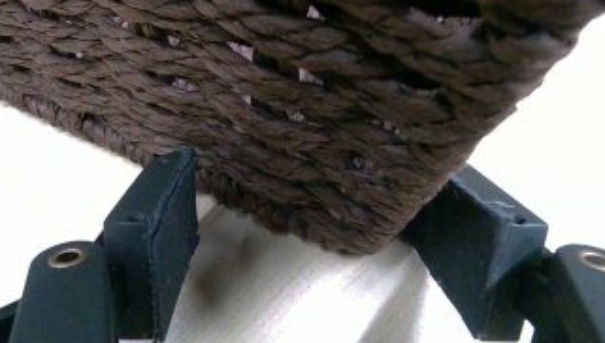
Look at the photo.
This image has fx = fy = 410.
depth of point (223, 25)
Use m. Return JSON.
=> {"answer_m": 0.065}
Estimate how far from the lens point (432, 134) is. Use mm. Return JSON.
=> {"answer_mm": 63}
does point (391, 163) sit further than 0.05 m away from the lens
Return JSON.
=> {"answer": true}
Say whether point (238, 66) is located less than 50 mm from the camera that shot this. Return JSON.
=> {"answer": false}
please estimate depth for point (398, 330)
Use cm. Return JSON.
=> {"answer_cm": 12.0}
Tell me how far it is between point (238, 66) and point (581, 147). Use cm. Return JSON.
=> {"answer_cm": 12.7}
